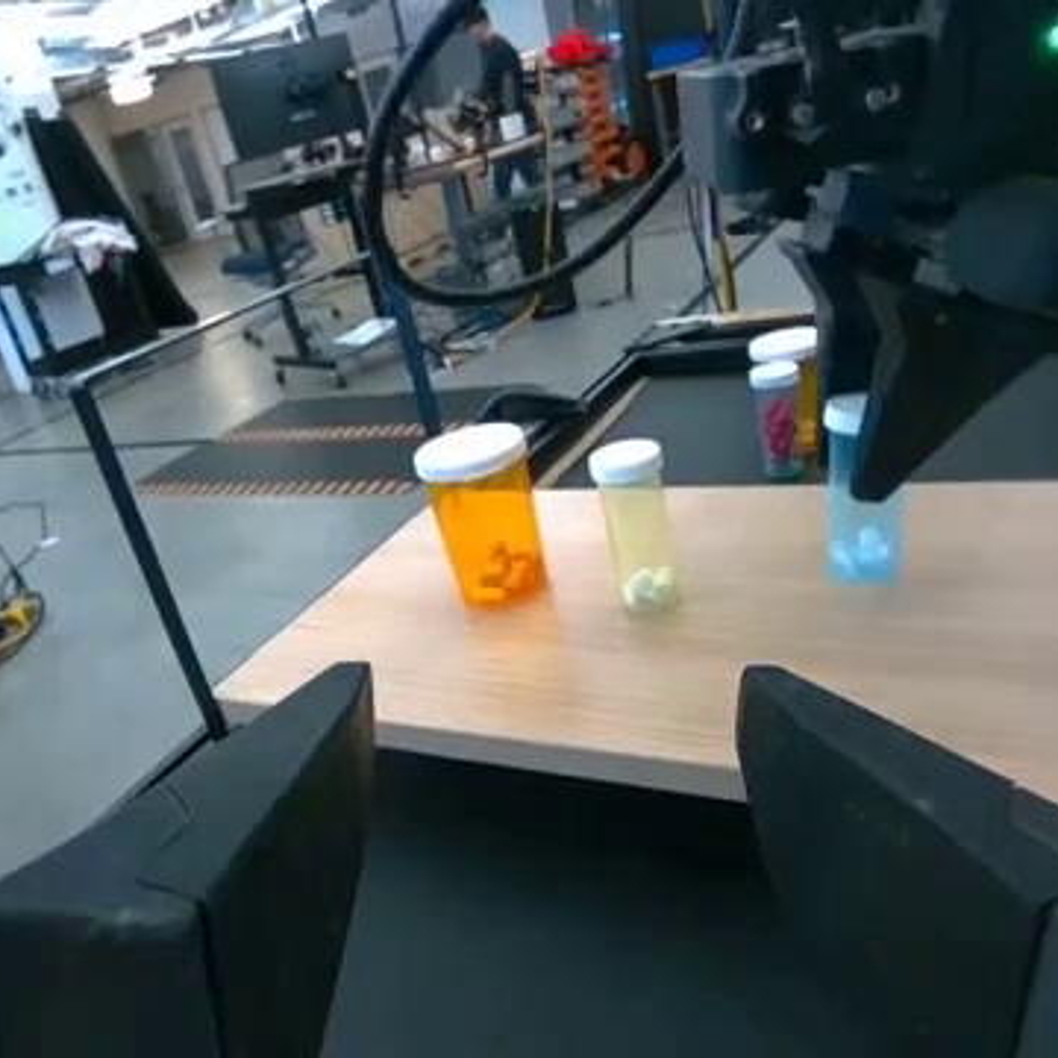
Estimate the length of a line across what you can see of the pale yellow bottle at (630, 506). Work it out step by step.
Physical span ≈ 6.5 cm
Edges: (623, 441), (643, 613)
Span in the image = √((643 − 623)² + (613 − 441)²) = 173 px
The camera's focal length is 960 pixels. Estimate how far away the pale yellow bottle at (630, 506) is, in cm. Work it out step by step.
Distance from the camera = focal length × physical span ÷ span in the image = 960 × 6.5 ÷ 173 = 36.1 cm
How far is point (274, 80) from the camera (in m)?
3.243
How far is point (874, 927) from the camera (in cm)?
7.7
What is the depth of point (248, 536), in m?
2.440
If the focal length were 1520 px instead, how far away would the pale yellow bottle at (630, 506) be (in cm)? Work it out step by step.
Distance from the camera = focal length × physical span ÷ span in the image = 1520 × 6.5 ÷ 173 = 57.1 cm
